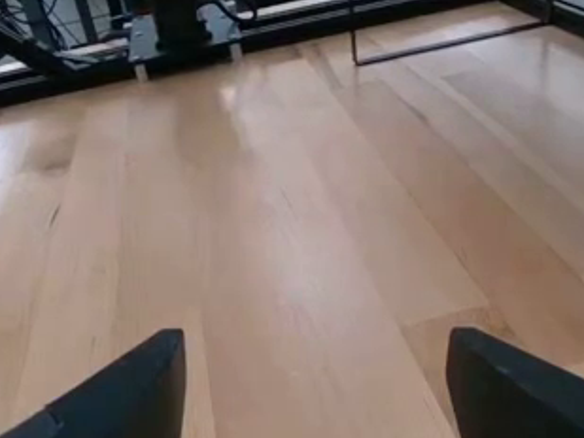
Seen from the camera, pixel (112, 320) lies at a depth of 32.9 cm.
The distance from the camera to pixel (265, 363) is 28.5 cm.
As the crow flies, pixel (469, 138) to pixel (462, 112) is 5.1 cm.
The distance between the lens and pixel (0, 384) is 29.7 cm.
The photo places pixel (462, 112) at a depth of 49.4 cm.
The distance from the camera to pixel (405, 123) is 49.0 cm.
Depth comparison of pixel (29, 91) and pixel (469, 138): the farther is pixel (29, 91).
